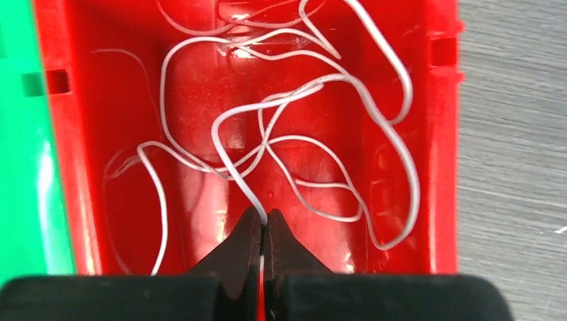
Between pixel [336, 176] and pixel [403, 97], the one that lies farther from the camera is pixel [336, 176].
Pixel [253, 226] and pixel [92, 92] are 7cm apart.
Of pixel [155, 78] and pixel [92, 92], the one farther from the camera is pixel [155, 78].
